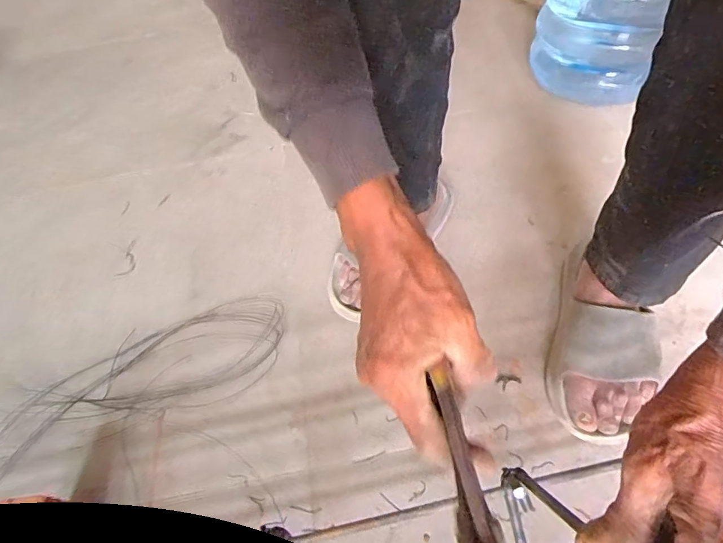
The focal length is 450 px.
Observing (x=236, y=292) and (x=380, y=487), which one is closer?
(x=380, y=487)

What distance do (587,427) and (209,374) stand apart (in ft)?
1.488

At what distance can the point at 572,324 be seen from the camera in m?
0.525

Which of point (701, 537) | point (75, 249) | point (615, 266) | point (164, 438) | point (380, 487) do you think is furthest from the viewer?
point (75, 249)

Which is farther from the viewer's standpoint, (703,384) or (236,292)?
(236,292)

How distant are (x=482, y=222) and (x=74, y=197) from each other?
2.321 ft

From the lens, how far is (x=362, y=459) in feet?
1.651

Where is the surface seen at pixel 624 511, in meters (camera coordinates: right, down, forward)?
(0.143, 0.130, 0.240)

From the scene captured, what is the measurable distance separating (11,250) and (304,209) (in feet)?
1.622

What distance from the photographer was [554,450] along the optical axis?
484 mm

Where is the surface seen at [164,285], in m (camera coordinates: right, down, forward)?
(-0.293, 0.021, 0.673)

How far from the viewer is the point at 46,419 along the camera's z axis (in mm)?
555

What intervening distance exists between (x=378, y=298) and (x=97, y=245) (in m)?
0.639

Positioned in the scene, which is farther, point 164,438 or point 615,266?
point 164,438

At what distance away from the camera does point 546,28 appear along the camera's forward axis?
2.698ft

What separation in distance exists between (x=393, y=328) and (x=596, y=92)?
0.832 m

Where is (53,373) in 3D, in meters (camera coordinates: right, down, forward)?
(-0.405, 0.135, 0.599)

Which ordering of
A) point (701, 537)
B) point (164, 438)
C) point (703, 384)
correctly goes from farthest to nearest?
point (164, 438), point (703, 384), point (701, 537)

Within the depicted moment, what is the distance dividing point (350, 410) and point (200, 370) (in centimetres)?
20.7

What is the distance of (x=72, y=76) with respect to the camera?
1119 mm

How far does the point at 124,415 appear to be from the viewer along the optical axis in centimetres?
56.0

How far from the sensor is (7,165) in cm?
85.0

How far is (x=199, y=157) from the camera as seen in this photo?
2.835 ft
